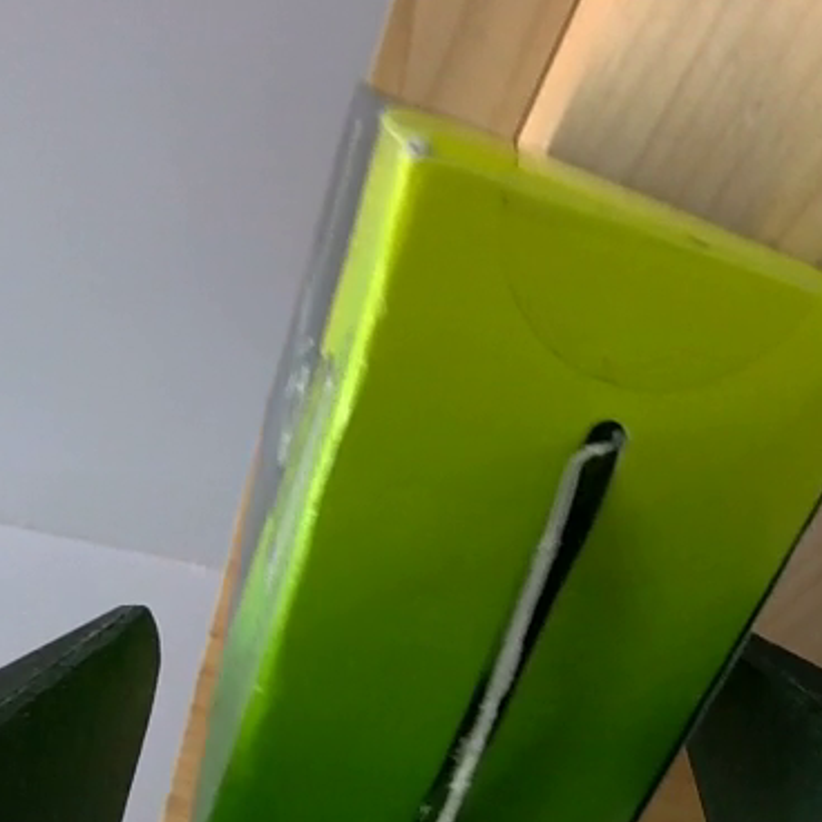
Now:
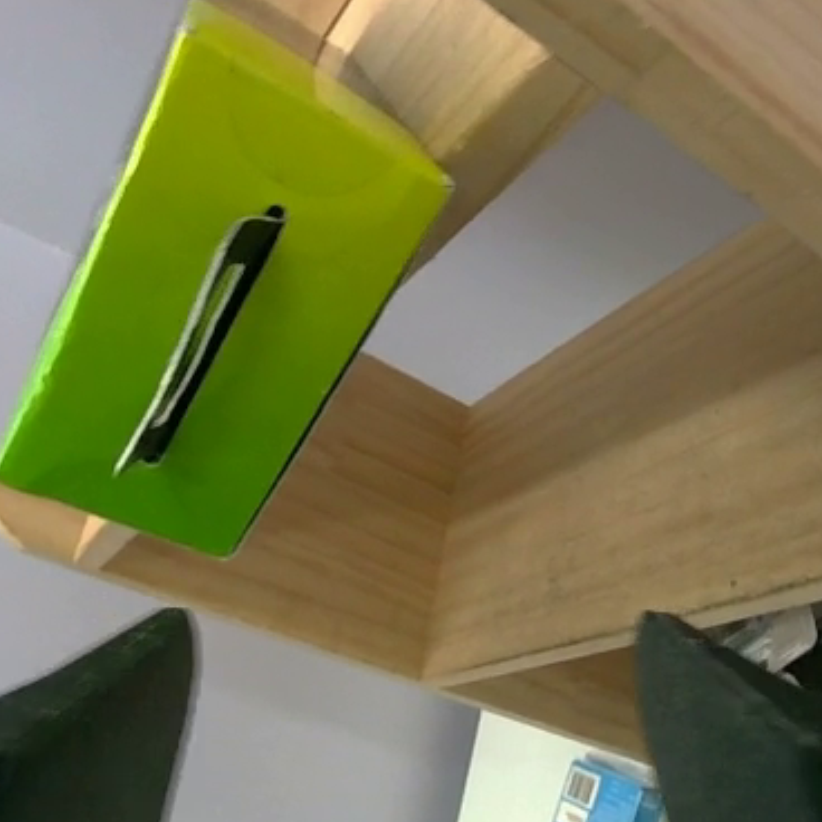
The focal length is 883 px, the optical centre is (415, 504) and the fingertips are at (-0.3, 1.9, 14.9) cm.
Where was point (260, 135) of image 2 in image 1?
[565, 301]
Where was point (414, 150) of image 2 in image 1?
[816, 270]
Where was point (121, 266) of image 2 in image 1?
[346, 580]
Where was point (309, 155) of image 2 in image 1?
[658, 321]
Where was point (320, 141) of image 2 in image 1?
[677, 293]
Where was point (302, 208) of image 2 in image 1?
[653, 419]
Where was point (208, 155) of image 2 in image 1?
[479, 358]
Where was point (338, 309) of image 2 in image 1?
[716, 582]
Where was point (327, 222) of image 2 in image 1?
[699, 433]
